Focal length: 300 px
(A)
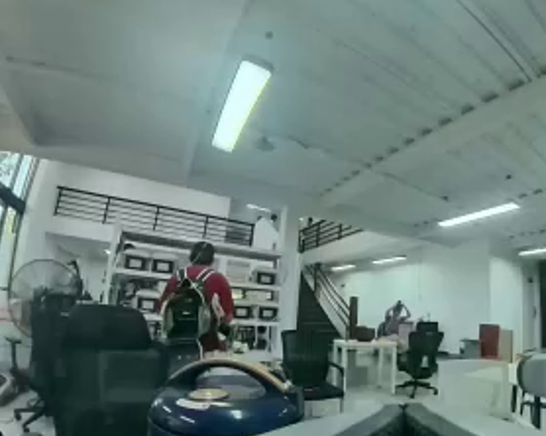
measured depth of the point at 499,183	10 feet
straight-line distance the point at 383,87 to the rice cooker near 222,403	8 feet
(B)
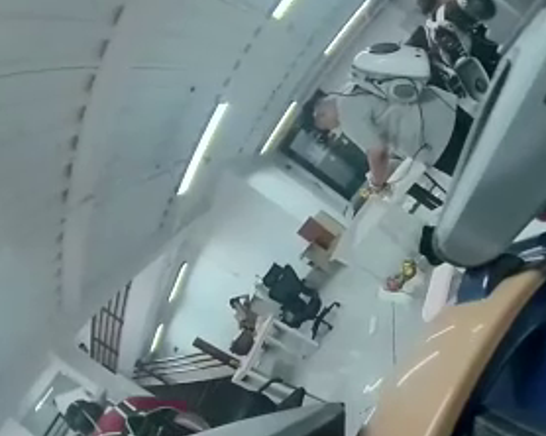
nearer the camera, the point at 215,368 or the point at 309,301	the point at 309,301
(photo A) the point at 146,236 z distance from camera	12 feet
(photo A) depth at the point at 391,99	7 feet
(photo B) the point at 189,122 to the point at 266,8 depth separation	2 feet
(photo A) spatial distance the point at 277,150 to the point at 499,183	9 feet
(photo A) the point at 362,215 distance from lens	16 feet
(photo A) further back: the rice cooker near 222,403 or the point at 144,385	the point at 144,385
